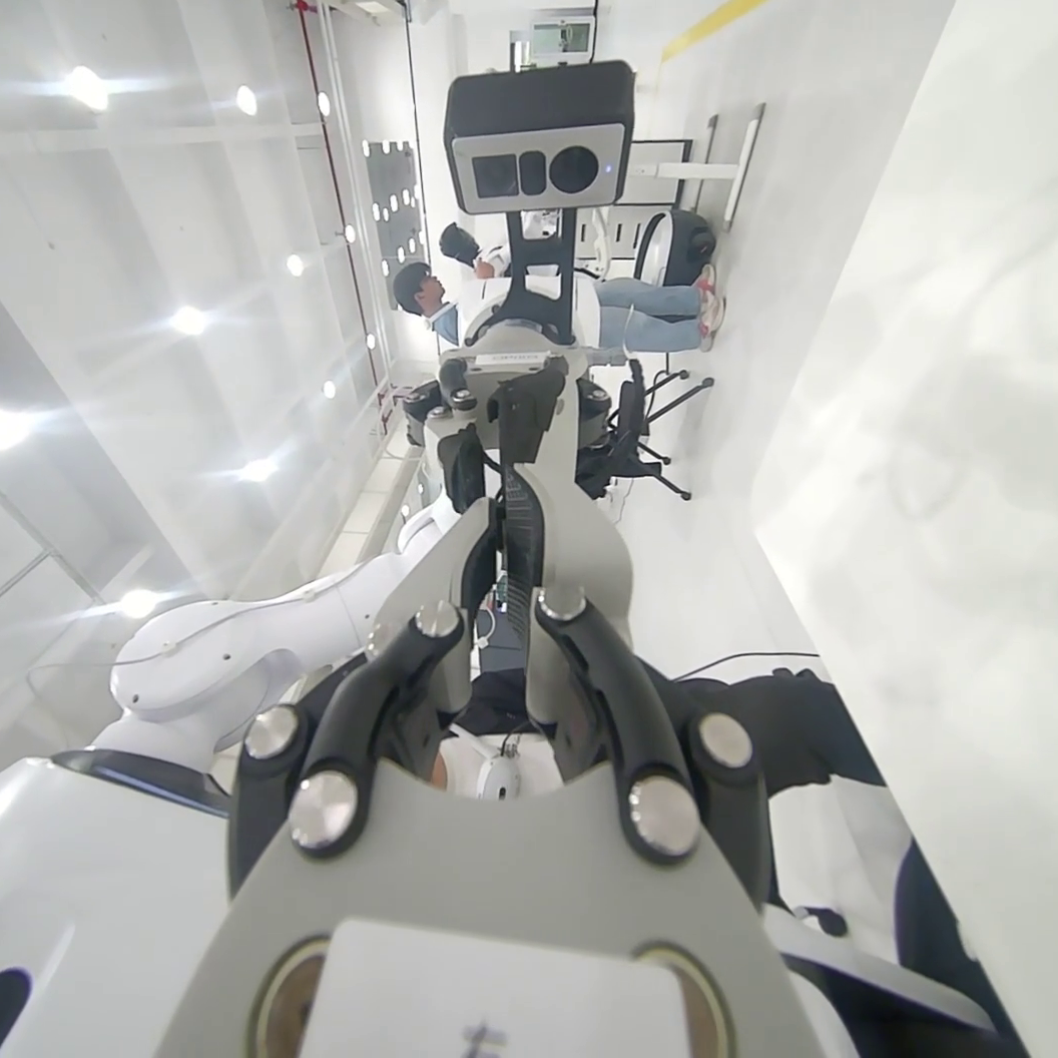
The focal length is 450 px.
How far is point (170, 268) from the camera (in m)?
3.144
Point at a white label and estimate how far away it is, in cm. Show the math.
Pixel: (400, 990)
Opposite edges: (319, 988), (679, 988)
Apparent size = 679 − 319 = 360 px
Actual size ≈ 3.7 cm
Depth = focal length × actual size ÷ apparent size = 450 × 3.7 ÷ 360 = 4.6 cm
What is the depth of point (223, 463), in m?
3.685
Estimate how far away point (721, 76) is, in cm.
237.9
